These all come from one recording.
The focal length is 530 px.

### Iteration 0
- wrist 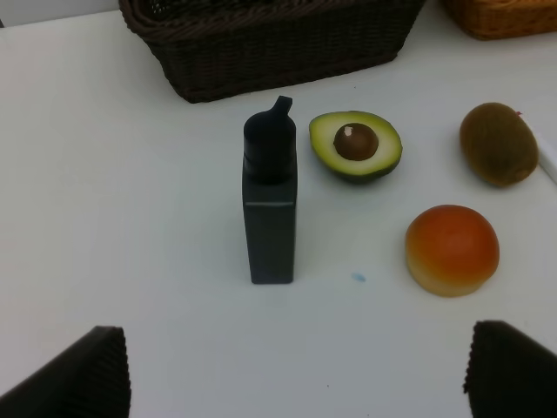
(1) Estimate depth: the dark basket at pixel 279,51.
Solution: From the viewpoint of this photo, the dark basket at pixel 279,51 is 517 mm away.

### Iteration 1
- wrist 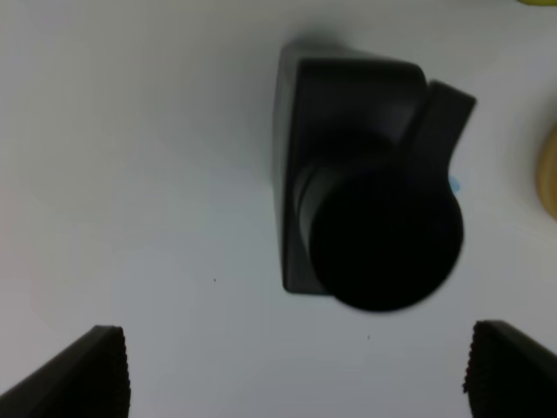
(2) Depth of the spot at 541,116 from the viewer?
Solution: Along the camera's viewing axis, the spot at 541,116 is 252 mm out.
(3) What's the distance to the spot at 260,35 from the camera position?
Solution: The depth at the spot at 260,35 is 237 mm.

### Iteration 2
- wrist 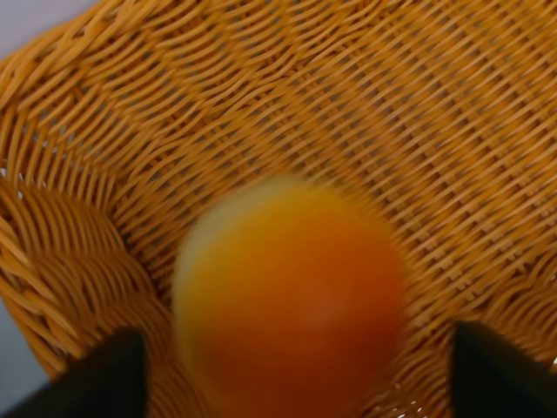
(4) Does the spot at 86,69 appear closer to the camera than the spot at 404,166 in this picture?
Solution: yes
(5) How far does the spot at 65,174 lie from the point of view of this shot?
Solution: In camera coordinates, the spot at 65,174 has a depth of 213 mm.

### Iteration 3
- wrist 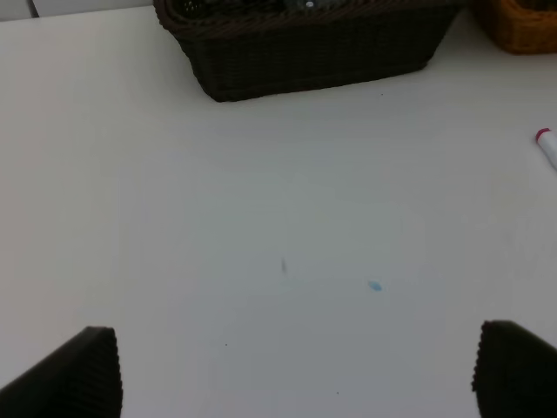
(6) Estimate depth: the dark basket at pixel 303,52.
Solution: In this image, the depth of the dark basket at pixel 303,52 is roughly 455 mm.
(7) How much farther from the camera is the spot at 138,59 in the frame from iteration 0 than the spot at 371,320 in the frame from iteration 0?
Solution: Measured from the camera, the spot at 138,59 in the frame from iteration 0 sits behind the spot at 371,320 in the frame from iteration 0 by 209 mm.
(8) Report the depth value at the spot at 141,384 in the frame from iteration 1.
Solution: The z-distance from the camera to the spot at 141,384 in the frame from iteration 1 is 283 mm.
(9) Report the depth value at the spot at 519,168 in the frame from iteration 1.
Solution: The distance between the camera and the spot at 519,168 in the frame from iteration 1 comes out to 258 mm.
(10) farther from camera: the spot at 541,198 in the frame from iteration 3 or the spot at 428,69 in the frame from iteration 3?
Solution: Between the spot at 541,198 in the frame from iteration 3 and the spot at 428,69 in the frame from iteration 3, the greater distance from the camera belongs to the spot at 428,69 in the frame from iteration 3.
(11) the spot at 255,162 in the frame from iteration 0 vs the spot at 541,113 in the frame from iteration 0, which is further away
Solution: As for the spot at 255,162 in the frame from iteration 0 and the spot at 541,113 in the frame from iteration 0, the farther away is the spot at 541,113 in the frame from iteration 0.
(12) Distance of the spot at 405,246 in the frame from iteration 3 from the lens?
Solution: The estimated depth of the spot at 405,246 in the frame from iteration 3 from the camera is 408 mm.
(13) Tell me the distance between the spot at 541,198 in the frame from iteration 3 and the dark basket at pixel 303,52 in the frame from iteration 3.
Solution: The vector from the spot at 541,198 in the frame from iteration 3 to the dark basket at pixel 303,52 in the frame from iteration 3 has a length of 232 mm.
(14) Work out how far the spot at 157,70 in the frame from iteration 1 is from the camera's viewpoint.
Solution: The picture puts the spot at 157,70 in the frame from iteration 1 at a depth of 239 mm.
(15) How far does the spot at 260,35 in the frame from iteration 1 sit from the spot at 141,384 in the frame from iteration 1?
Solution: The actual distance between the spot at 141,384 in the frame from iteration 1 and the spot at 260,35 in the frame from iteration 1 is close to 188 mm.
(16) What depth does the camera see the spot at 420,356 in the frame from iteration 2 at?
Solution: The spot at 420,356 in the frame from iteration 2 lies at roughly 226 mm from the camera.
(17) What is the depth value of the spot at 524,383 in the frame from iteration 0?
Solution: The depth at the spot at 524,383 in the frame from iteration 0 is 93 mm.
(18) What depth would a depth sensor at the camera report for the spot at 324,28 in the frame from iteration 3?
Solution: The spot at 324,28 in the frame from iteration 3 is at a depth of 432 mm.
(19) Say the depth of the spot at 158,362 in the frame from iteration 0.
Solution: The distance from the camera to the spot at 158,362 in the frame from iteration 0 is 386 mm.
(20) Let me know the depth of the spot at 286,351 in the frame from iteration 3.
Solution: The spot at 286,351 in the frame from iteration 3 is at a depth of 354 mm.
